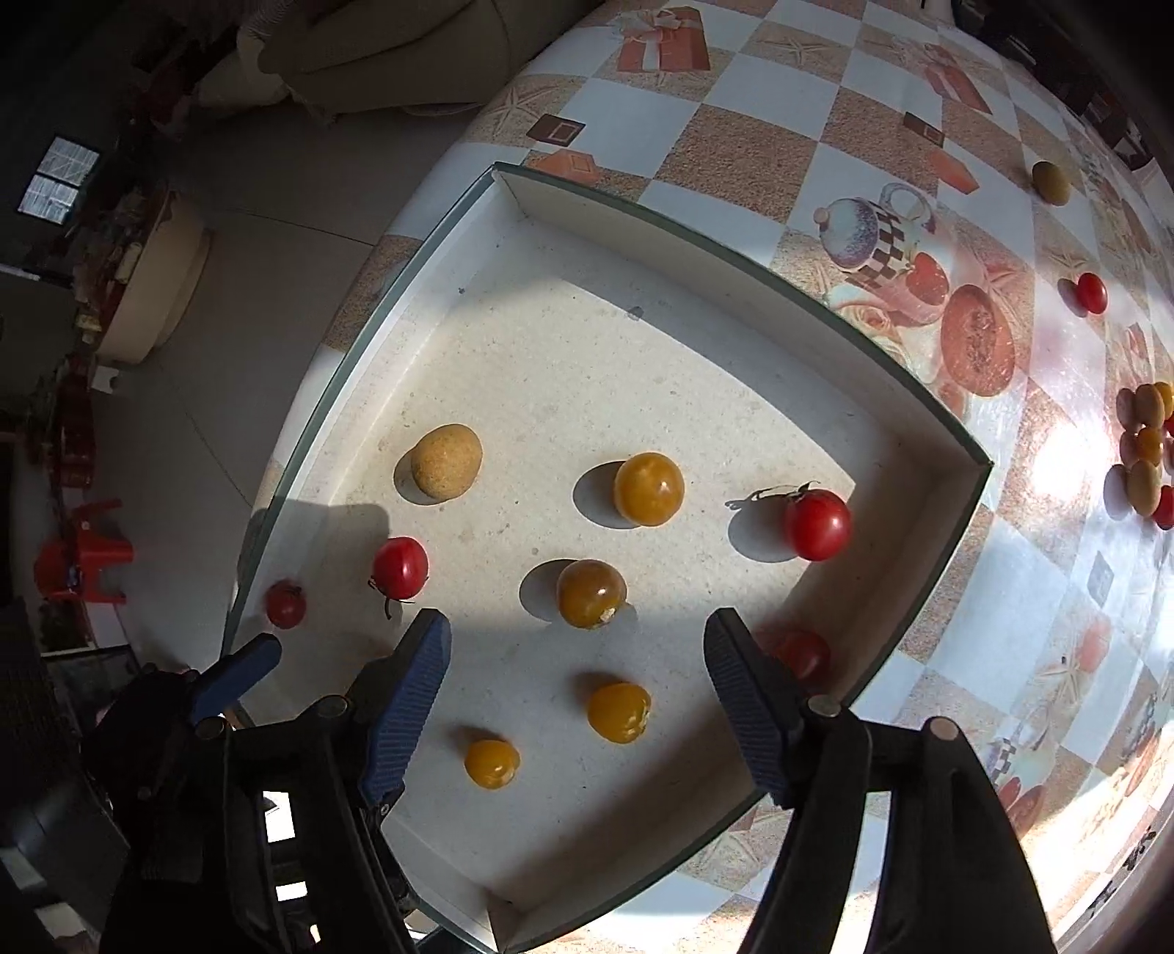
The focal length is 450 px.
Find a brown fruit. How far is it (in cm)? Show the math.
Location: (446, 459)
Endpoints: (414, 479), (481, 445)
Apparent size = sqrt((481 - 414)^2 + (479 - 445)^2) = 75 px
Real size: about 2.6 cm
Distance = focal length * real size / apparent size = 450 * 2.6 / 75 = 15.6 cm
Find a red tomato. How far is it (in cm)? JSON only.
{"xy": [817, 521], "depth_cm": 12.1}
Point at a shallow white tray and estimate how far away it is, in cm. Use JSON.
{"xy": [560, 319], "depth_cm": 16.5}
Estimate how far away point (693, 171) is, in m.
0.156
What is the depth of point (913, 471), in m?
0.130
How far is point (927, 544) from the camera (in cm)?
11.3
